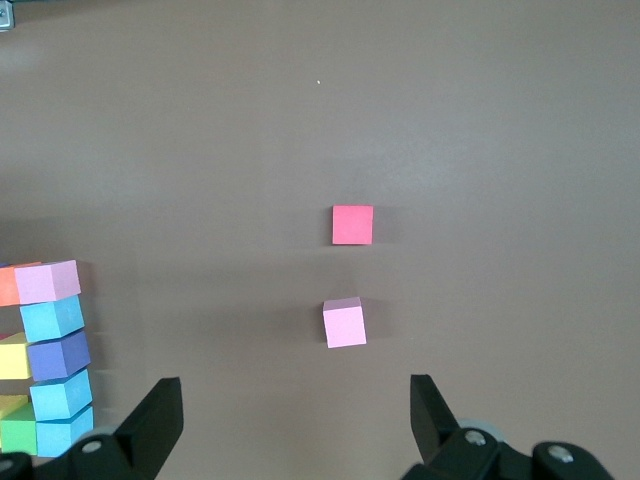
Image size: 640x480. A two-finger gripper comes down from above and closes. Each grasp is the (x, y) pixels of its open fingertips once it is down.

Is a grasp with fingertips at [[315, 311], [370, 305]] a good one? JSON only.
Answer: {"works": true}

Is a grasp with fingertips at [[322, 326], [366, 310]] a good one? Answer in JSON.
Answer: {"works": true}

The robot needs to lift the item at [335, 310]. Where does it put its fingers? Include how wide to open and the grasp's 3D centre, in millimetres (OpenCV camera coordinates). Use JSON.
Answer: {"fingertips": [[320, 323], [369, 317]], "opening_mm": 79, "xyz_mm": [36, 129, 629]}

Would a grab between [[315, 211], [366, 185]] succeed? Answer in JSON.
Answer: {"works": false, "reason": "slips"}

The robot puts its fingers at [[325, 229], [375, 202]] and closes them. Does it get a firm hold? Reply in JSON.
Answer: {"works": true}

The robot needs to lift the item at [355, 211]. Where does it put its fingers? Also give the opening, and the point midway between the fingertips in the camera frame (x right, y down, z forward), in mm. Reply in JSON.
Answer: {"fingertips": [[328, 224], [377, 224]], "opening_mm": 77, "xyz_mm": [48, -27, 613]}

